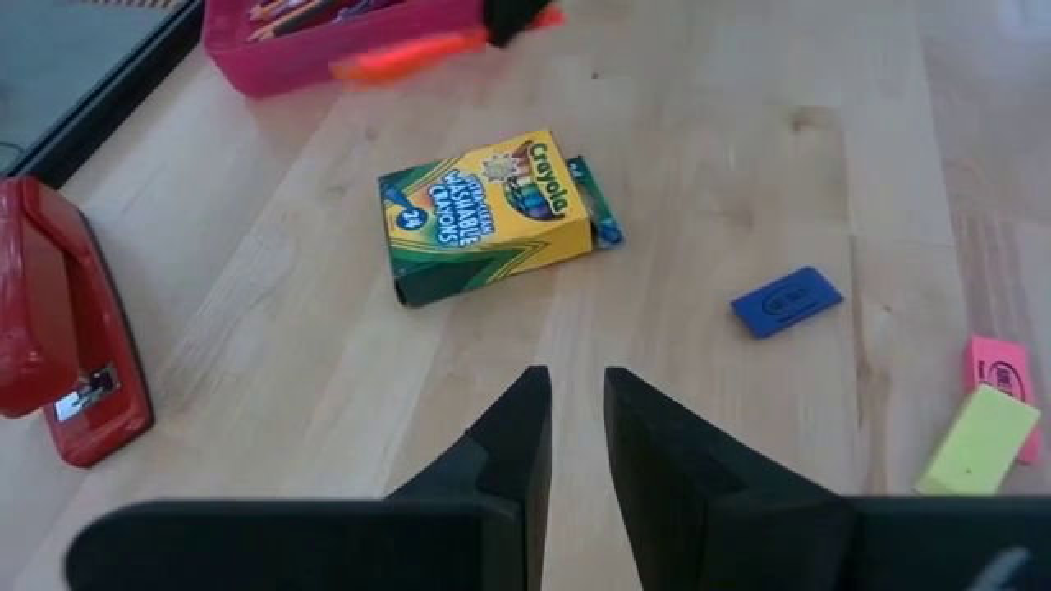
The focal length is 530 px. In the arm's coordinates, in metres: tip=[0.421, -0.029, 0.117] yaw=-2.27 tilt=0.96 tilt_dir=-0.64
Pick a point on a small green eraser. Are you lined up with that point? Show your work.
Small green eraser: pixel (994, 424)
Spot straight below the gripper: (582, 521)
Gap right in the picture ≈ 0.154 m
Gap up in the picture ≈ 0.026 m
Picture right, in the arm's axes = (cos(yaw), sin(yaw)) = (cos(-2.27), sin(-2.27)) = (-0.644, -0.765)
Picture up, in the arm's axes = (-sin(yaw), cos(yaw)) = (0.765, -0.644)
Move = gap right * picture right + gap up * picture up = 0.154 * (-0.644, -0.765) + 0.026 * (0.765, -0.644) = (-0.079, -0.135) m
Goal = tip + move = (0.421, -0.029) + (-0.079, -0.135) = (0.342, -0.164) m
Distance to move = sqrt((-0.079)^2 + (-0.135)^2) = 0.156 m
Lined up (within 0.02 m)? 0.156 >= 0.02, so no
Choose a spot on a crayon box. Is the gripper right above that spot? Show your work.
Crayon box: pixel (495, 214)
Spot straight below the gripper: (582, 521)
Gap right in the picture ≈ -0.035 m
Gap up in the picture ≈ 0.136 m
Picture right, in the arm's axes = (cos(yaw), sin(yaw)) = (cos(-2.27), sin(-2.27)) = (-0.644, -0.765)
Picture up, in the arm's axes = (-sin(yaw), cos(yaw)) = (0.765, -0.644)
Move = gap right * picture right + gap up * picture up = -0.035 * (-0.644, -0.765) + 0.136 * (0.765, -0.644) = (0.127, -0.061) m
Goal = tip + move = (0.421, -0.029) + (0.127, -0.061) = (0.548, -0.090) m
Distance to move = sqrt(0.127^2 + (-0.061)^2) = 0.141 m
Lined up (within 0.02 m)? 0.141 >= 0.02, so no
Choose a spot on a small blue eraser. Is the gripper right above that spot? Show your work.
Small blue eraser: pixel (800, 294)
Spot straight below the gripper: (582, 521)
Gap right in the picture ≈ 0.105 m
Gap up in the picture ≈ 0.093 m
Picture right, in the arm's axes = (cos(yaw), sin(yaw)) = (cos(-2.27), sin(-2.27)) = (-0.644, -0.765)
Picture up, in the arm's axes = (-sin(yaw), cos(yaw)) = (0.765, -0.644)
Move = gap right * picture right + gap up * picture up = 0.105 * (-0.644, -0.765) + 0.093 * (0.765, -0.644) = (0.004, -0.140) m
Goal = tip + move = (0.421, -0.029) + (0.004, -0.140) = (0.425, -0.169) m
Distance to move = sqrt(0.004^2 + (-0.140)^2) = 0.140 m
Lined up (within 0.02 m)? 0.140 >= 0.02, so no
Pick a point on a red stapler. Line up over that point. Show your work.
Red stapler: pixel (71, 375)
Spot straight below the gripper: (582, 521)
Gap right in the picture ≈ -0.213 m
Gap up in the picture ≈ 0.055 m
Picture right, in the arm's axes = (cos(yaw), sin(yaw)) = (cos(-2.27), sin(-2.27)) = (-0.644, -0.765)
Picture up, in the arm's axes = (-sin(yaw), cos(yaw)) = (0.765, -0.644)
Move = gap right * picture right + gap up * picture up = -0.213 * (-0.644, -0.765) + 0.055 * (0.765, -0.644) = (0.179, 0.128) m
Goal = tip + move = (0.421, -0.029) + (0.179, 0.128) = (0.600, 0.099) m
Distance to move = sqrt(0.179^2 + 0.128^2) = 0.220 m
Lined up to begin with (within 0.02 m)? 0.220 >= 0.02, so no
